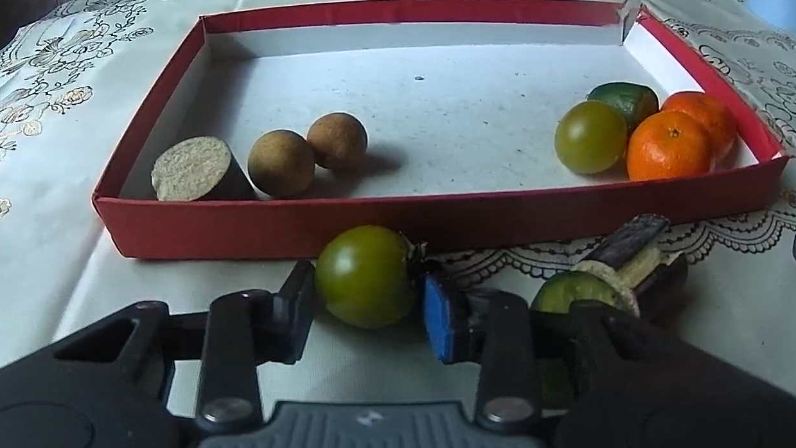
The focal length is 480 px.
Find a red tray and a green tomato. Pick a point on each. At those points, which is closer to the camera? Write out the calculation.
Red tray: pixel (469, 38), depth: about 31.8 cm
Green tomato: pixel (362, 278), depth: about 13.2 cm
Comparison: 13.2 < 31.8
Closer: green tomato
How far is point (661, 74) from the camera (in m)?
0.28
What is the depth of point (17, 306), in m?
0.16
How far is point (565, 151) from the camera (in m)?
0.20
